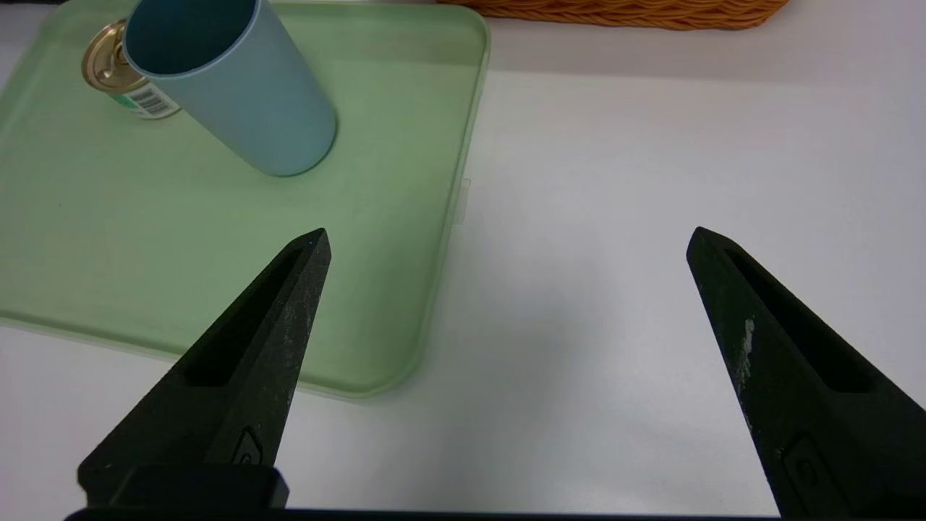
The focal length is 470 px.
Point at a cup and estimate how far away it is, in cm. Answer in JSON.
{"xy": [232, 87], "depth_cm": 22.6}
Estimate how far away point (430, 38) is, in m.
0.332
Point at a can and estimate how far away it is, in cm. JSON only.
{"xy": [119, 79], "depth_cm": 32.0}
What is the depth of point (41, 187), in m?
0.343
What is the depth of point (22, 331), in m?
0.307
